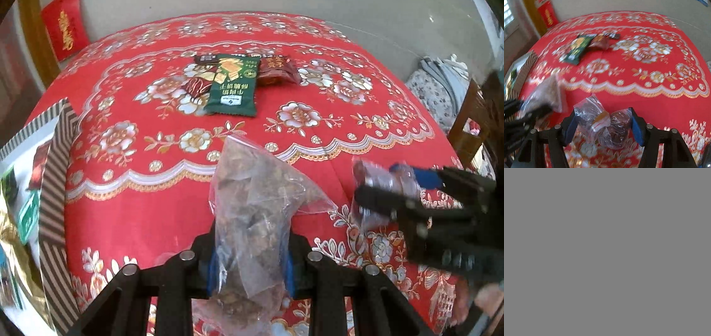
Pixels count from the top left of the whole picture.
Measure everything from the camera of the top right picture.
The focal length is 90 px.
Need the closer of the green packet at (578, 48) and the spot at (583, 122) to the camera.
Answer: the spot at (583, 122)
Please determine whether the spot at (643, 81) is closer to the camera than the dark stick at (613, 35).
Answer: yes
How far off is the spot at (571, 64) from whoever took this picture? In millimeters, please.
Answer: 206 millimeters
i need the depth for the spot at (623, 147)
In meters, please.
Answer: 0.102 meters
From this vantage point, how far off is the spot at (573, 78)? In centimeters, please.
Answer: 18.0 centimeters
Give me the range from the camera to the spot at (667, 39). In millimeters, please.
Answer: 217 millimeters
